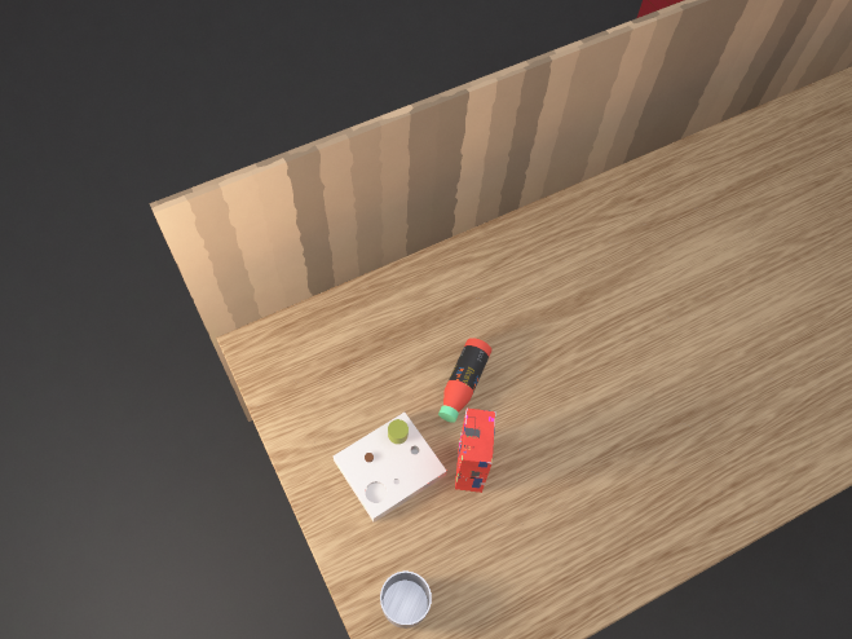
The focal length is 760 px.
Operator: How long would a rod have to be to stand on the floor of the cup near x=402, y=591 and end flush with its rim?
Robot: Approx. 0.05 meters
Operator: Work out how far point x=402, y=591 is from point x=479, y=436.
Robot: Approx. 0.26 meters
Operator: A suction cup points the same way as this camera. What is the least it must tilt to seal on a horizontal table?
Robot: Approx. 29°
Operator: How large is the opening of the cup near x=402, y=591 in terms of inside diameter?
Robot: Approx. 0.07 meters
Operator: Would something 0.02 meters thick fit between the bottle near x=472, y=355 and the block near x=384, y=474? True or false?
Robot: True
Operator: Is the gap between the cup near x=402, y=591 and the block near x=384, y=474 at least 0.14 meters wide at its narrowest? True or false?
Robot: False
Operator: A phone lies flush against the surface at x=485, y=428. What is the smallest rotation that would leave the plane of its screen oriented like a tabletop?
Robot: Approx. 0°
